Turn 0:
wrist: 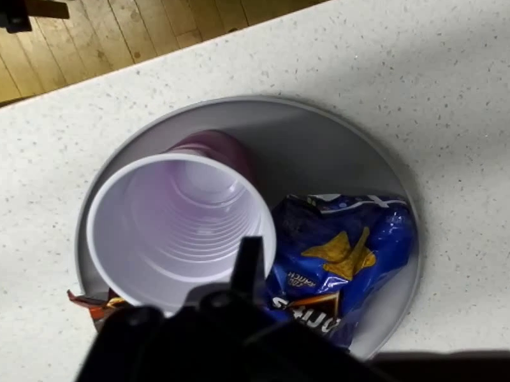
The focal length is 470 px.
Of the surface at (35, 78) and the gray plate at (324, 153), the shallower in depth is the gray plate at (324, 153).
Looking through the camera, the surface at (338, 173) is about 34.4 centimeters away.
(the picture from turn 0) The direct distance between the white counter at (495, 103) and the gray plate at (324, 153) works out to 13.2 centimeters.
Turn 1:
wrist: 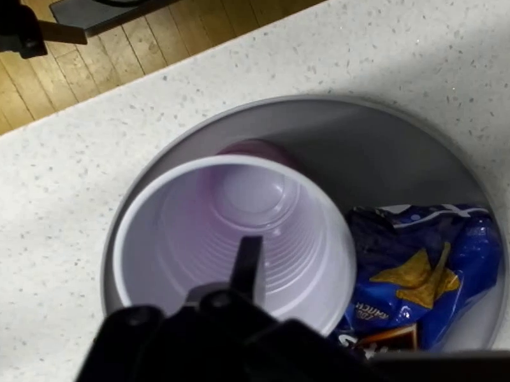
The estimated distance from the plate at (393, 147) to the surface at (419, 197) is 3.8 centimeters.
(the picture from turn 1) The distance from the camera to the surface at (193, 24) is 111.4 centimeters.
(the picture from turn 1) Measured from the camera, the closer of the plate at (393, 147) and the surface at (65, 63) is the plate at (393, 147).
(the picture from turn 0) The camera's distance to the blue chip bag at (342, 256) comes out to 31.2 centimeters.
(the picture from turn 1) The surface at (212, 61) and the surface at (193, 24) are 90.0 centimeters apart.
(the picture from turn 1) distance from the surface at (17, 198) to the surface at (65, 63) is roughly 95.3 centimeters
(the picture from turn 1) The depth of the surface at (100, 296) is 32.6 centimeters.
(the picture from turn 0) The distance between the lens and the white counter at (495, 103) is 32.8 centimeters.
